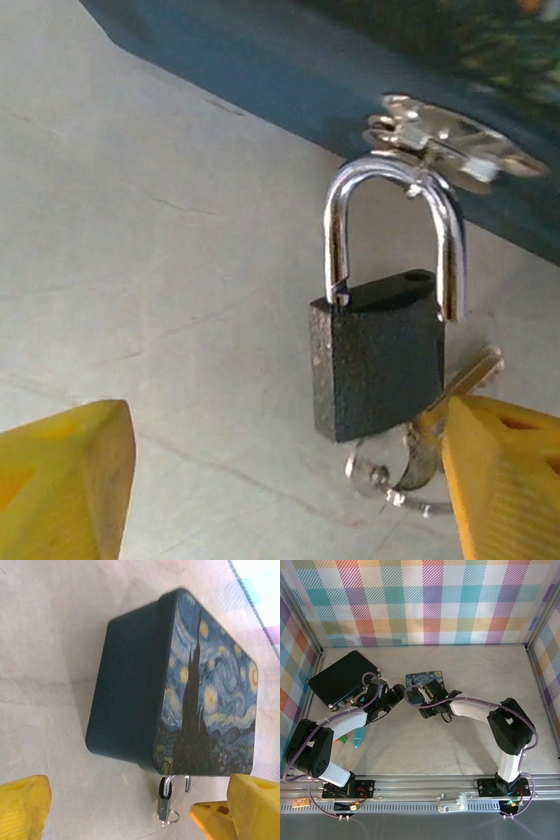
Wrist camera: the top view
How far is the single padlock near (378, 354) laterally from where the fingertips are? right 1.8 centimeters
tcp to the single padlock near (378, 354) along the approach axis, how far 1.9 centimeters
